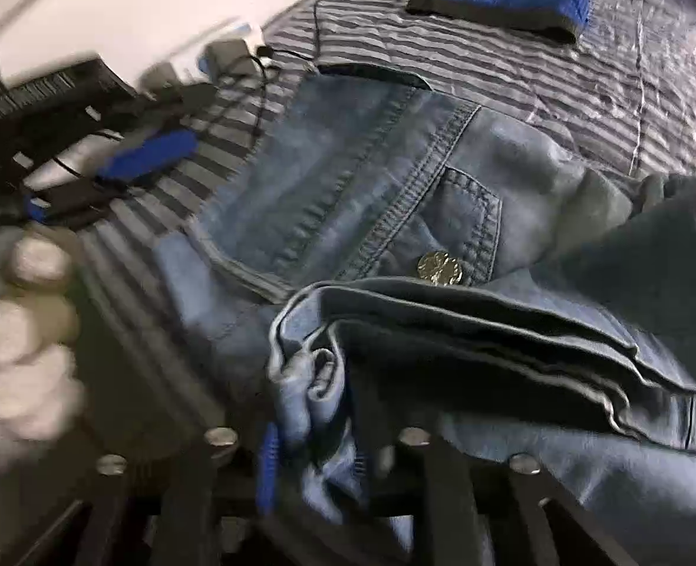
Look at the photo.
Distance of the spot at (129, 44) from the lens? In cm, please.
29.4 cm

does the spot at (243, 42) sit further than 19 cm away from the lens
yes

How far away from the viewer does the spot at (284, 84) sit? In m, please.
0.289 m

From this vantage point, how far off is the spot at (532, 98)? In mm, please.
227 mm

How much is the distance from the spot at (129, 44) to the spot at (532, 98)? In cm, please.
42.4 cm

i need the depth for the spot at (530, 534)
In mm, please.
46 mm

